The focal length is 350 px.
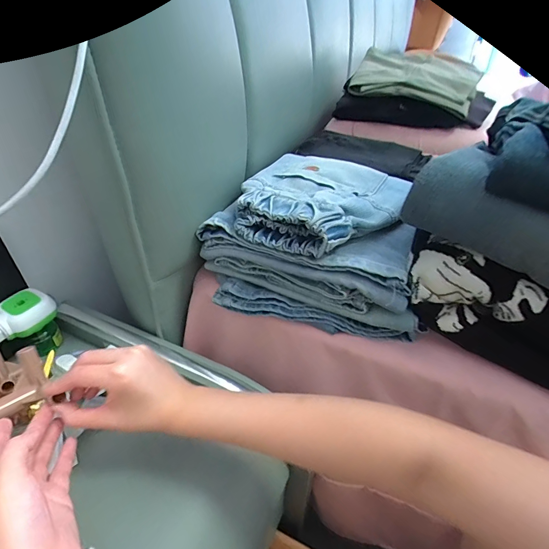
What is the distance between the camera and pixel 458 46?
1.926 m

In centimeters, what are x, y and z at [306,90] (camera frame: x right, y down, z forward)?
(6.1, -35.0, 67.2)

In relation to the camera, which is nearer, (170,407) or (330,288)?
(170,407)

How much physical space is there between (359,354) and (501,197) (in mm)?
207

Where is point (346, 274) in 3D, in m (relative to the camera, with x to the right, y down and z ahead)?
(0.073, 0.000, 0.357)

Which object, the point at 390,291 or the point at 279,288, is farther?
the point at 279,288

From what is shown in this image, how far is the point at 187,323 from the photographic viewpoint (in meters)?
0.500

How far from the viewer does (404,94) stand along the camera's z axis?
0.656 metres

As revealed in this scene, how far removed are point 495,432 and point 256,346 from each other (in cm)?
28.0

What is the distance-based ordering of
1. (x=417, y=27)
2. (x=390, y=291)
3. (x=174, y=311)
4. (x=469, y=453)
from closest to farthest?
(x=469, y=453), (x=390, y=291), (x=174, y=311), (x=417, y=27)

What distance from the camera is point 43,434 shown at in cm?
30.8

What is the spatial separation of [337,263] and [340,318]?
7.4cm

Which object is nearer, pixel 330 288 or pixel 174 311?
pixel 330 288

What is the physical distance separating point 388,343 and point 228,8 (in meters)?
0.421

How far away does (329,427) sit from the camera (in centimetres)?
27.8

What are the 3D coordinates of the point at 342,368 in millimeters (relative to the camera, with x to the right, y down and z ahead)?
(80, 110, 416)

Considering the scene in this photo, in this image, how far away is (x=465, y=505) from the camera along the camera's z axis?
232mm

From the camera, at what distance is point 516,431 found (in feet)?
1.187

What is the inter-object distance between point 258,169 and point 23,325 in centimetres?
37.1

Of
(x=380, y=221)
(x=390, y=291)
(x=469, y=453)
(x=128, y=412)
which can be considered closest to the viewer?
(x=469, y=453)

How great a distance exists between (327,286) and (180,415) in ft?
0.627

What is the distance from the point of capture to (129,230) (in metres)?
0.379

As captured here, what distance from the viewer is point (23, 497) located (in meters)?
0.217
